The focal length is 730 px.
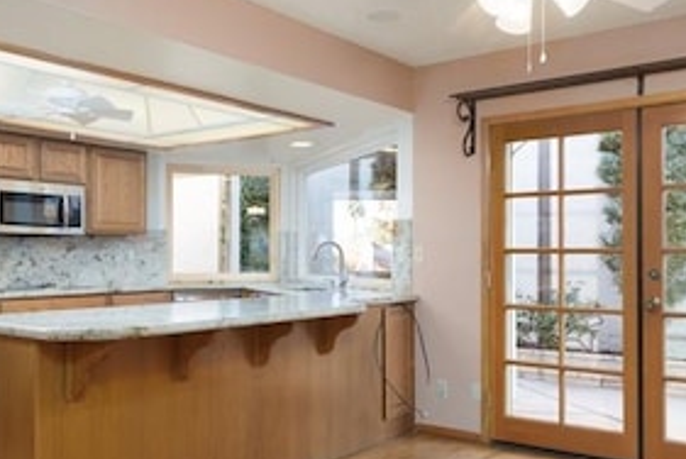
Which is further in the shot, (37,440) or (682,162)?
(682,162)

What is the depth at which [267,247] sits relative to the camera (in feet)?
21.4

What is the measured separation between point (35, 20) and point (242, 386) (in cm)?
187

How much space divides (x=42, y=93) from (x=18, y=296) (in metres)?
1.46

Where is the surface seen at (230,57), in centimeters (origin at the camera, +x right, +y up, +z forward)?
(-54, 81, 348)

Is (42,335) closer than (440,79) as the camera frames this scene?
Yes

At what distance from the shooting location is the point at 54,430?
8.83 feet

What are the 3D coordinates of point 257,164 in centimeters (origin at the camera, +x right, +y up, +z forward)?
(-76, 56, 648)

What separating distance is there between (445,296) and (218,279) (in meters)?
2.47

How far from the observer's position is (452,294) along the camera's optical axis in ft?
15.3

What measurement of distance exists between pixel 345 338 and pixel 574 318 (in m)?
1.32

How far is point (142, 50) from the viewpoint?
3.29m

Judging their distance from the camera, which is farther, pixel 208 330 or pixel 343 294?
pixel 343 294

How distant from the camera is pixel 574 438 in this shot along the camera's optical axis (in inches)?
165

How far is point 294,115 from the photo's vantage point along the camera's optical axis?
4827 millimetres

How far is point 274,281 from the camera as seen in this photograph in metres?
6.45

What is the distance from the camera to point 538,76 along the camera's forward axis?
4332 mm

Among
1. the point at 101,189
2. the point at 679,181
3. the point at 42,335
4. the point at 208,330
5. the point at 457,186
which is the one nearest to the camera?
the point at 42,335

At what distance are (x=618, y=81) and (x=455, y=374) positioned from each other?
6.48 feet

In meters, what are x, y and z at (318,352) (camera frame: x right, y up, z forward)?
(-0.14, -0.69, 4.06)

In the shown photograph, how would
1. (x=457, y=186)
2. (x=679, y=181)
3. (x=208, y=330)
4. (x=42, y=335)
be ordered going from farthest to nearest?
1. (x=457, y=186)
2. (x=679, y=181)
3. (x=208, y=330)
4. (x=42, y=335)

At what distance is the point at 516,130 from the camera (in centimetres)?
446

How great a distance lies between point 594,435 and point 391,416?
3.99ft
